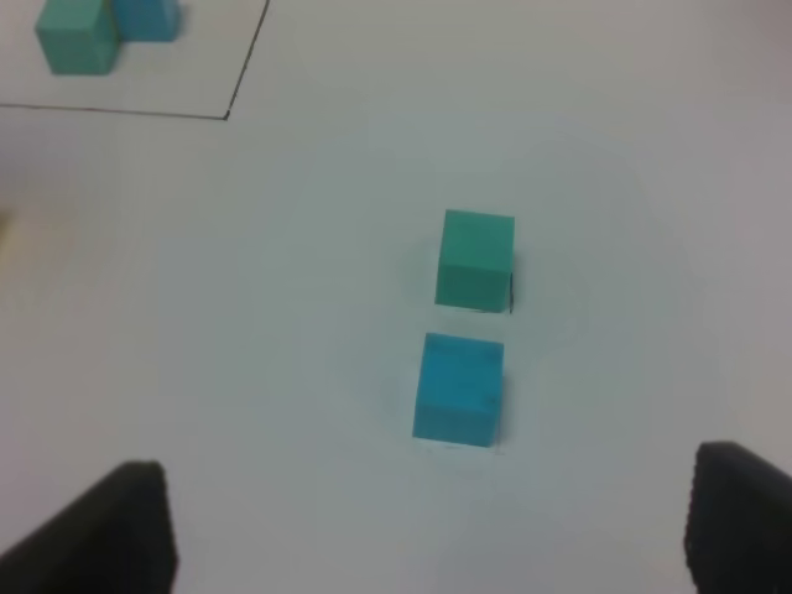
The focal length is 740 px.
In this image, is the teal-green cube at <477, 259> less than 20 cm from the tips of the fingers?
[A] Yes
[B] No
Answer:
B
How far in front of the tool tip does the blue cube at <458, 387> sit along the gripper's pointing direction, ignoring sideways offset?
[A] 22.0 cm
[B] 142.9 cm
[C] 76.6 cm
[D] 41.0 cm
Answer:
A
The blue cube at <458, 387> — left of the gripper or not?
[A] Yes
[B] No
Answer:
B
